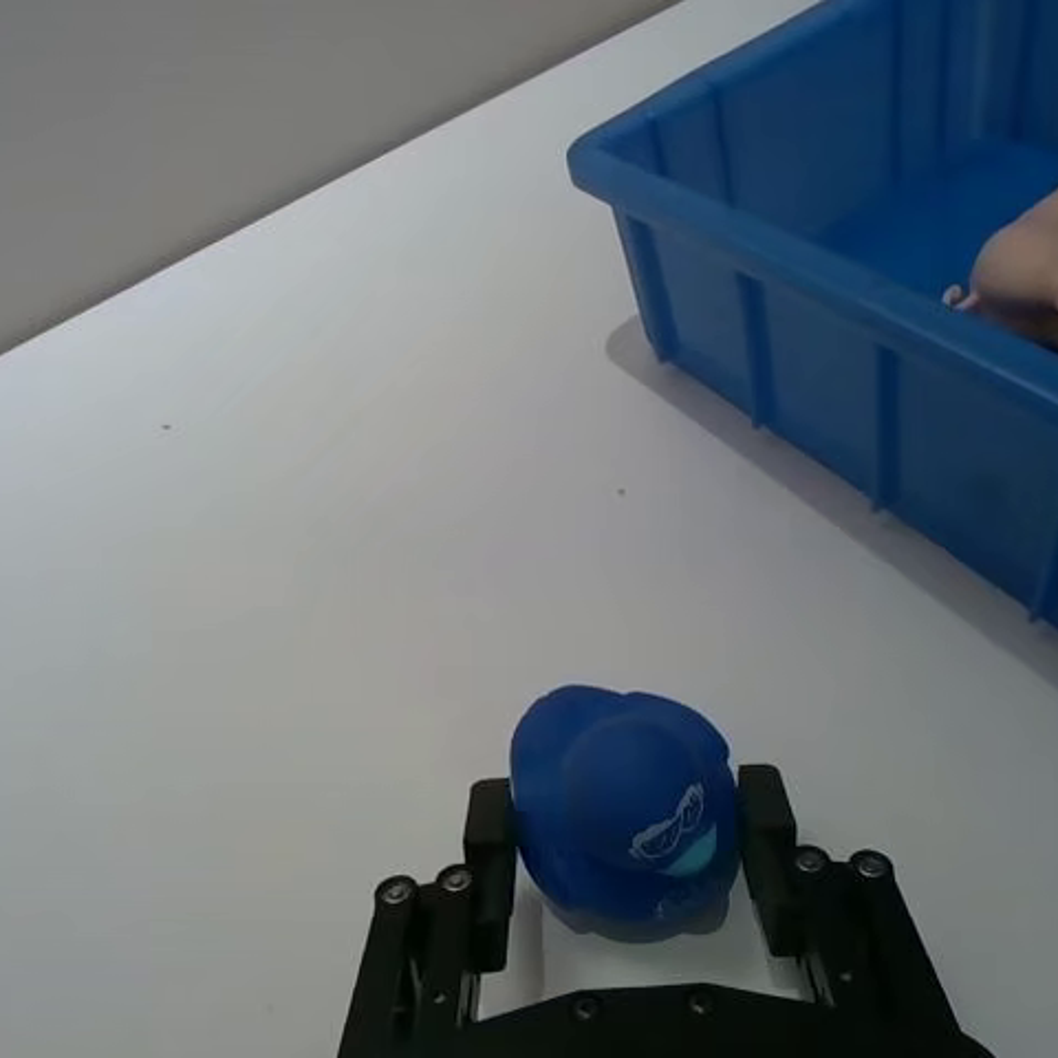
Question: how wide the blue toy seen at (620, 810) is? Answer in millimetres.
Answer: 42

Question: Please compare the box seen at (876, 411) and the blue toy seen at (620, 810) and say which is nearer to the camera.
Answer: blue toy

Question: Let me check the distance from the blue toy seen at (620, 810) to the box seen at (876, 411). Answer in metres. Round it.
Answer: 0.10

